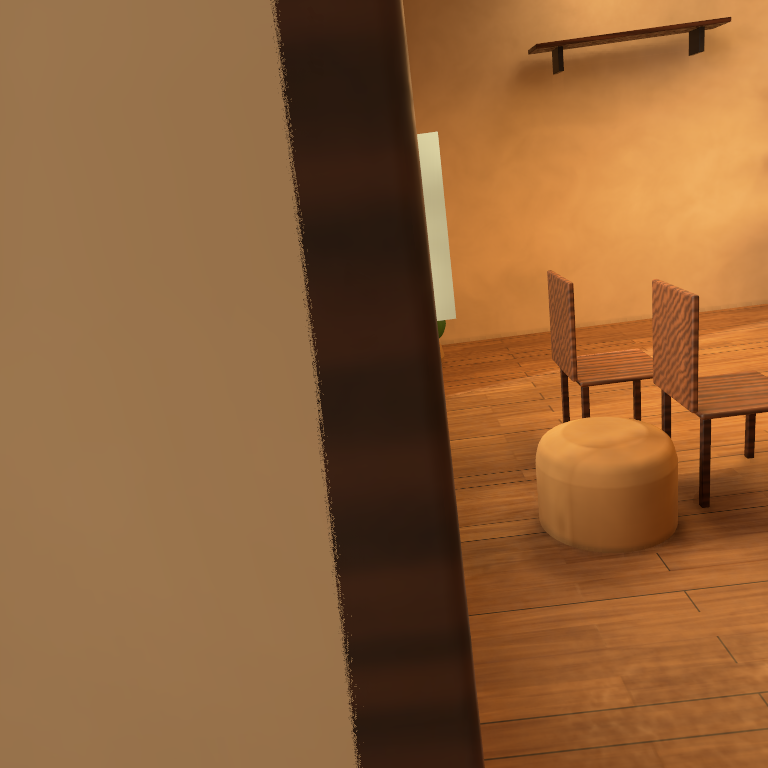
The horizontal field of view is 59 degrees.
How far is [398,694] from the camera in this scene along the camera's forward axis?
269 mm

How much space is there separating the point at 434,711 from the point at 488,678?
2173 millimetres

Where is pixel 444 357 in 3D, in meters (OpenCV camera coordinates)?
(0.527, -0.231, 5.937)

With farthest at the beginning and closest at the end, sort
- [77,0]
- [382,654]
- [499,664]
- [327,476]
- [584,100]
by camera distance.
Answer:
[584,100]
[499,664]
[382,654]
[327,476]
[77,0]

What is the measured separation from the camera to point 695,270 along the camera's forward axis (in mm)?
6160

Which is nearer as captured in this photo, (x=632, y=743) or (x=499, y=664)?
(x=632, y=743)

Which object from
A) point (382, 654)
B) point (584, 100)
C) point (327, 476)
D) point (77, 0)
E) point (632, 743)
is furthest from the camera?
point (584, 100)

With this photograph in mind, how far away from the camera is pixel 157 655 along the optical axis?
0.861ft

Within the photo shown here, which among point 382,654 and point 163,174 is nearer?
point 163,174

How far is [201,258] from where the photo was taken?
21.7cm

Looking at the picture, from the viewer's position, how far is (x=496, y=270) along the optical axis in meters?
6.14

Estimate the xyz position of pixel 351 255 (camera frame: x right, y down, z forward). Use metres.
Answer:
(-0.010, -0.041, 0.217)

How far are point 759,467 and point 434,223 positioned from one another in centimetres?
201.8

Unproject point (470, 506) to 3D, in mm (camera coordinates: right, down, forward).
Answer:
(427, 605, 3364)

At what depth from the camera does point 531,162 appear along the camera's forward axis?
586.2 centimetres

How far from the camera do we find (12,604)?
255 millimetres

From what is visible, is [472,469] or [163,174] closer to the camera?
[163,174]

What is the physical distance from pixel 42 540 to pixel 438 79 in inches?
237.06

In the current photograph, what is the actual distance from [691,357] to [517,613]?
4.259ft

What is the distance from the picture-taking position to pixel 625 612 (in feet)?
8.11

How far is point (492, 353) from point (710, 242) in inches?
87.89

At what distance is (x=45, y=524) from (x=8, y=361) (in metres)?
0.06

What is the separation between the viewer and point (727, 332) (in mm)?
5567
